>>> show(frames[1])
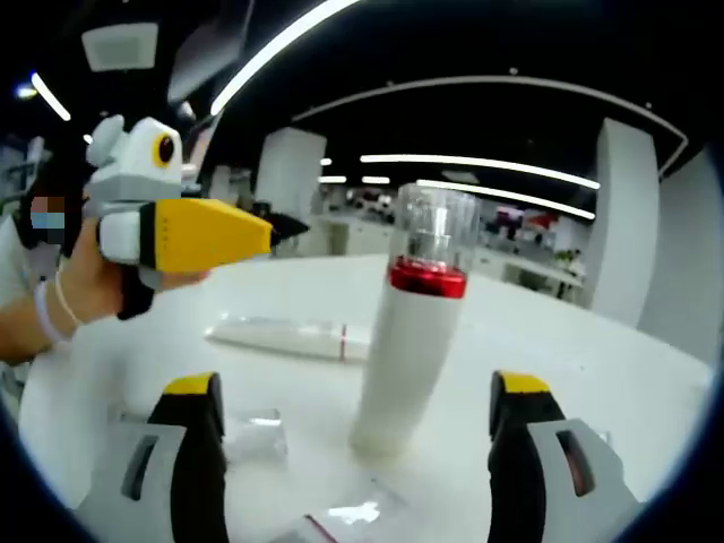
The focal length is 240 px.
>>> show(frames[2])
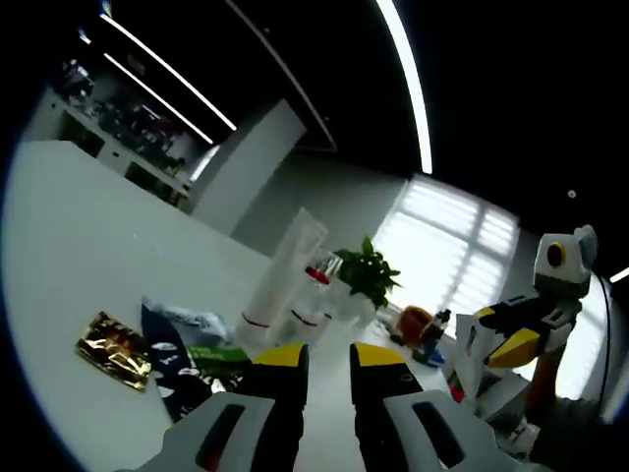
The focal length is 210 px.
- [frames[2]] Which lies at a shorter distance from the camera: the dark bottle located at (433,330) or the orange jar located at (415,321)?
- the dark bottle
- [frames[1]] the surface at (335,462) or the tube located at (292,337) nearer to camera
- the surface at (335,462)
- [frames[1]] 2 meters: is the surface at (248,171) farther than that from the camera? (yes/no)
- yes
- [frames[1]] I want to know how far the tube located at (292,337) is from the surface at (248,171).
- 5.06 meters
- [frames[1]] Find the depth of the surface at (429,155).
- 4.13 meters
